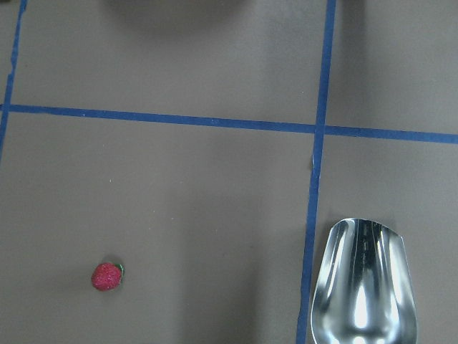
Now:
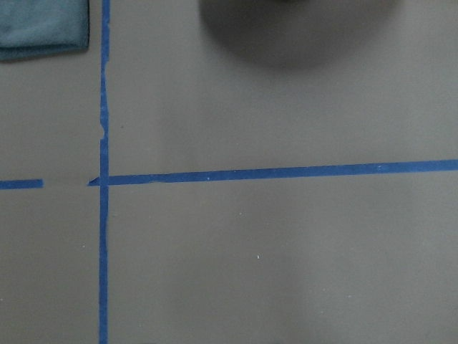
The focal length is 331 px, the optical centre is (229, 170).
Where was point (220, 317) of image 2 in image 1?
[74, 224]
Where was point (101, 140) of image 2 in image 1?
[9, 75]
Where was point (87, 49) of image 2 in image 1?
[10, 0]
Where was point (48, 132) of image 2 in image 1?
out of view
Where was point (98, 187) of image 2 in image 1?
[1, 112]
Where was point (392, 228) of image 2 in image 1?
[213, 170]
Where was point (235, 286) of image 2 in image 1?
[90, 201]
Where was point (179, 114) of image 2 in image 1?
[71, 60]
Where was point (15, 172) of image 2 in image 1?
out of view
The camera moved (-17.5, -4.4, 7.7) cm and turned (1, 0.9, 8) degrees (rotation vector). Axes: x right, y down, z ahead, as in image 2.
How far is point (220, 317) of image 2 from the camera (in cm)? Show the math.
Match in image 1: (74, 224)
Lens distortion: small
Corrected for the turn = (74, 224) rotated by (-1, -0.9, -8) degrees = (77, 252)
Parallax in x = 77 - 220 = -143 px
Pixels from centre = 77 - 229 = -152 px
Depth = (focal length · move right - pixels from centre · move ahead) / parallax = (331 · (-17.5) - (-152) · 7.7) / (-143) = (-5792.5 - (-1170.4)) / (-143) = -4622.1 / (-143) = 32.3 cm
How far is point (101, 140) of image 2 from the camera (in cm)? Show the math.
Match in image 1: (9, 75)
Lens distortion: small
Corrected for the turn = (9, 75) rotated by (-1, -0.9, -8) degrees = (-8, 112)
Parallax in x = -8 - 101 = -109 px
Pixels from centre = -8 - 229 = -237 px
Depth = (focal length · move right - pixels from centre · move ahead) / parallax = (331 · (-17.5) - (-237) · 7.7) / (-109) = (-5792.5 - (-1824.9)) / (-109) = -3967.6 / (-109) = 36.4 cm
